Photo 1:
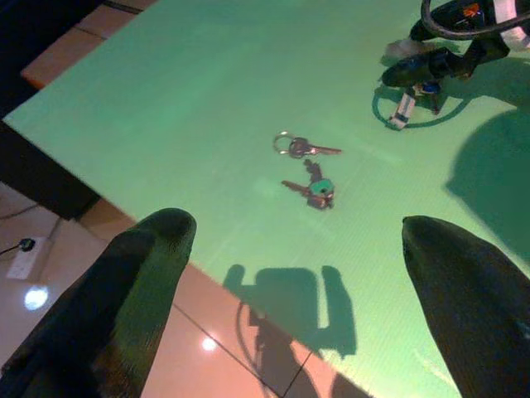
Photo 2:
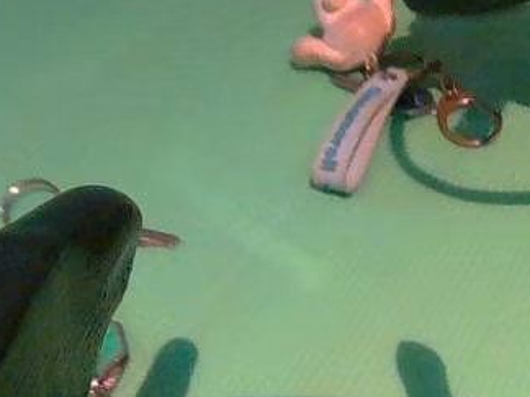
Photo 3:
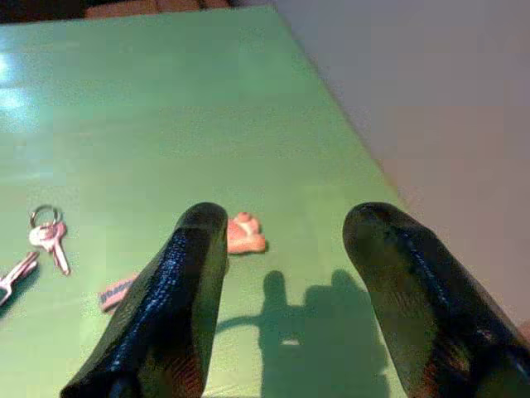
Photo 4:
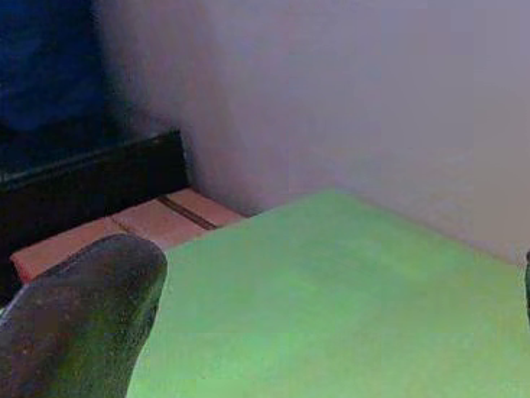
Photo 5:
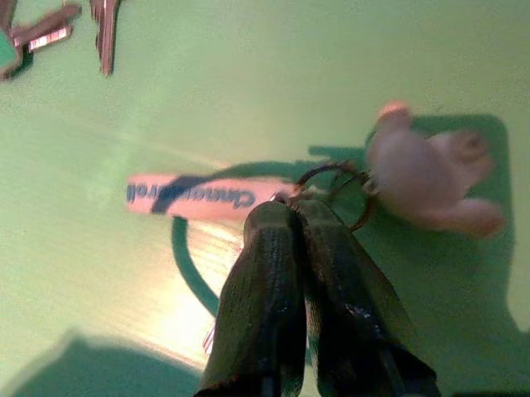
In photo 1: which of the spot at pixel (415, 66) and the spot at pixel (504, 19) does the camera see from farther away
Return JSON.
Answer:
{"result": "spot at pixel (415, 66)"}
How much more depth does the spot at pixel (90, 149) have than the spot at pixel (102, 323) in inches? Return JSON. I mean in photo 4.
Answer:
{"result_in": 33.6}
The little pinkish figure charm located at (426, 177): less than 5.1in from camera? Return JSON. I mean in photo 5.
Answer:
{"result": true}
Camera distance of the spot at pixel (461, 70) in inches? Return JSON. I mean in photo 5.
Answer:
{"result_in": 4.7}
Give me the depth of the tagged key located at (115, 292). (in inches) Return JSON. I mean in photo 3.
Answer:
{"result_in": 8.8}
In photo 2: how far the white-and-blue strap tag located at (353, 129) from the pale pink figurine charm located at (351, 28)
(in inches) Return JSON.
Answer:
{"result_in": 2.0}
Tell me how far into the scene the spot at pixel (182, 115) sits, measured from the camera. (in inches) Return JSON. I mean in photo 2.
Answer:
{"result_in": 10.5}
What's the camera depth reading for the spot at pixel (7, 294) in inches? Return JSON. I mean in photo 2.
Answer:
{"result_in": 2.7}
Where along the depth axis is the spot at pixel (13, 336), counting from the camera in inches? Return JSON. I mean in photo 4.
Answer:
{"result_in": 2.6}
